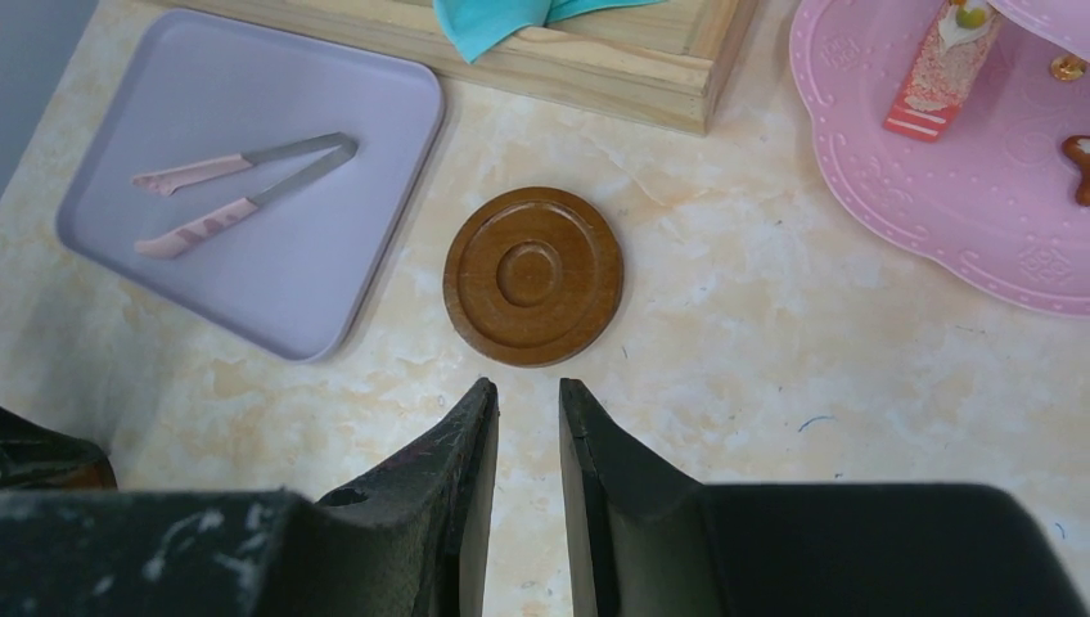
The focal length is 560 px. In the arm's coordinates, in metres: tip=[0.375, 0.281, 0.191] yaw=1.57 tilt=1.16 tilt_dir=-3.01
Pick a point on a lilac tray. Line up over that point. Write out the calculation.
Lilac tray: pixel (237, 86)
Spot straight below the gripper: (622, 428)
Offset right in the image ~ -0.294 m
Offset up in the image ~ 0.270 m
Image right, in the arm's axes = (cos(yaw), sin(yaw)) = (cos(1.57), sin(1.57)) = (0.001, 1.000)
Image up, in the arm's axes = (-sin(yaw), cos(yaw)) = (-1.000, 0.001)
Move = offset right * image right + offset up * image up = -0.294 * (0.001, 1.000) + 0.270 * (-1.000, 0.001) = (-0.270, -0.294) m
Goal = tip + move = (0.375, 0.281) + (-0.270, -0.294) = (0.105, -0.013) m
Length of the move = sqrt((-0.270)**2 + (-0.294)**2) = 0.399 m
Lined up before the move (within 0.02 m)? 0.399 >= 0.02, so no
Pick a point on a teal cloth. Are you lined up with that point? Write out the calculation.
Teal cloth: pixel (482, 32)
Spot straight below the gripper: (622, 428)
Offset right in the image ~ -0.060 m
Offset up in the image ~ 0.216 m
Image right, in the arm's axes = (cos(yaw), sin(yaw)) = (cos(1.57), sin(1.57)) = (0.001, 1.000)
Image up, in the arm's axes = (-sin(yaw), cos(yaw)) = (-1.000, 0.001)
Move = offset right * image right + offset up * image up = -0.060 * (0.001, 1.000) + 0.216 * (-1.000, 0.001) = (-0.216, -0.060) m
Goal = tip + move = (0.375, 0.281) + (-0.216, -0.060) = (0.159, 0.221) m
Length of the move = sqrt((-0.216)**2 + (-0.060)**2) = 0.224 m
Lined up (within 0.02 m)? 0.224 >= 0.02, so no
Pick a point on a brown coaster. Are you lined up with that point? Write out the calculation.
Brown coaster: pixel (535, 266)
Spot straight below the gripper: (622, 428)
Offset right in the image ~ -0.047 m
Offset up in the image ~ 0.095 m
Image right, in the arm's axes = (cos(yaw), sin(yaw)) = (cos(1.57), sin(1.57)) = (0.001, 1.000)
Image up, in the arm's axes = (-sin(yaw), cos(yaw)) = (-1.000, 0.001)
Move = offset right * image right + offset up * image up = -0.047 * (0.001, 1.000) + 0.095 * (-1.000, 0.001) = (-0.095, -0.047) m
Goal = tip + move = (0.375, 0.281) + (-0.095, -0.047) = (0.280, 0.234) m
Length of the move = sqrt((-0.095)**2 + (-0.047)**2) = 0.106 m
Lined up (within 0.02 m)? 0.106 >= 0.02, so no
